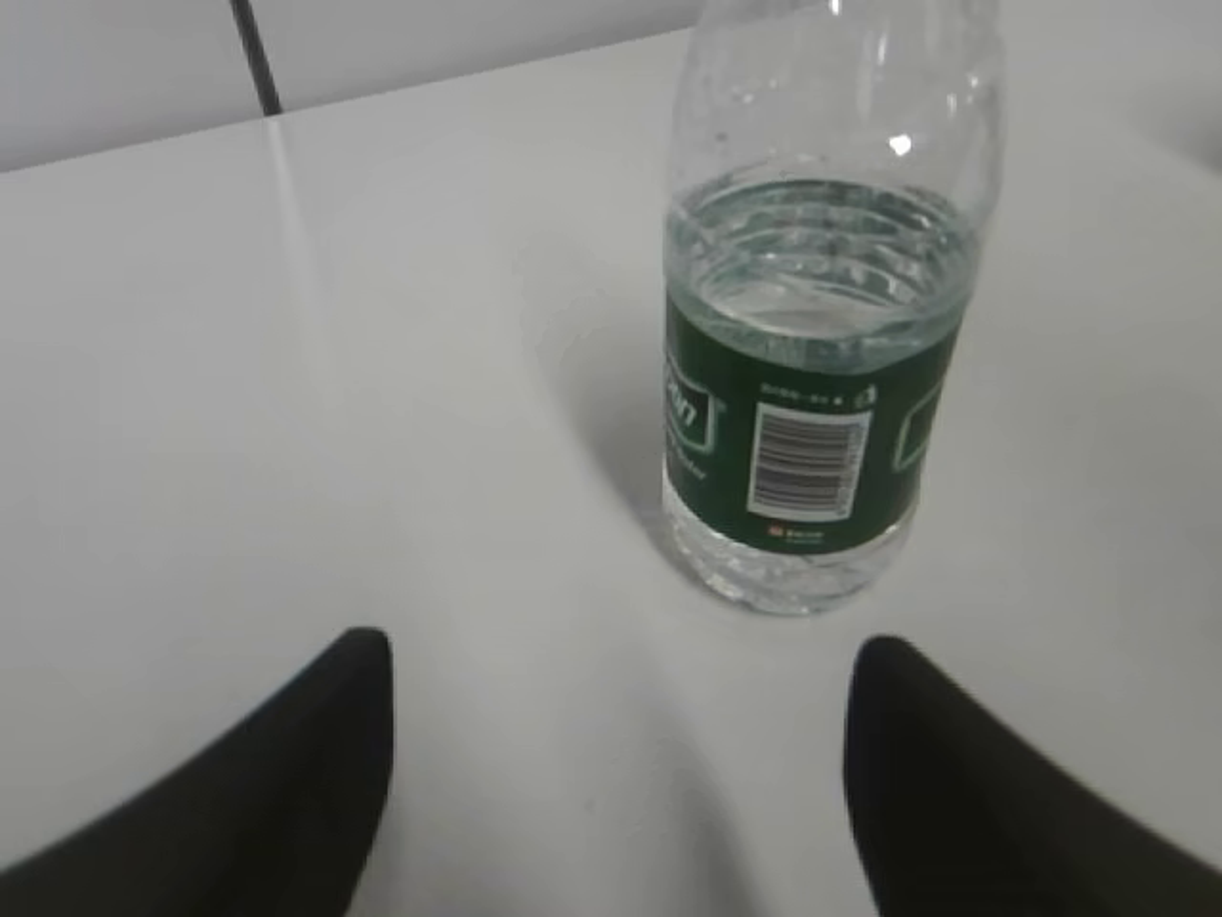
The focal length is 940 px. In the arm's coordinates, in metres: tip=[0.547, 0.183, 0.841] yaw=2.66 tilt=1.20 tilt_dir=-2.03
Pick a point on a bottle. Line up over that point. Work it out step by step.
Bottle: at (820, 381)
Where the gripper would land: (648, 913)
Offset right in the picture ≈ 0.034 m
Offset up in the picture ≈ 0.061 m
Picture right, in the arm's axes = (cos(yaw), sin(yaw)) = (cos(2.66), sin(2.66)) = (-0.886, 0.463)
Picture up, in the arm's axes = (-sin(yaw), cos(yaw)) = (-0.463, -0.886)
Move = offset right × picture right + offset up × picture up = 0.034 × (-0.886, 0.463) + 0.061 × (-0.463, -0.886) = (-0.058, -0.038) m
Target = tip + move = (0.547, 0.183) + (-0.058, -0.038) = (0.489, 0.145) m
Distance to move = √((-0.058)² + (-0.038)²) = 0.069 m
Lined up before moving (within 0.02 m)? 0.069 ≥ 0.02, so no
